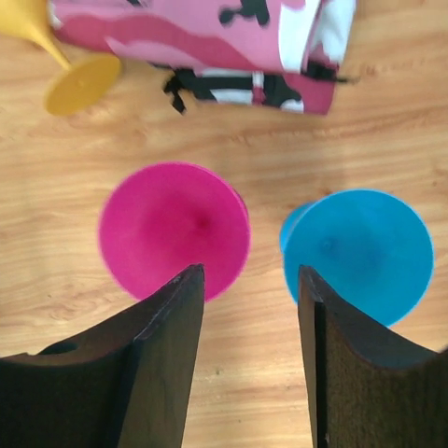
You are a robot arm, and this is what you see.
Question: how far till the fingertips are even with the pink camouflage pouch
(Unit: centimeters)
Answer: 22.4

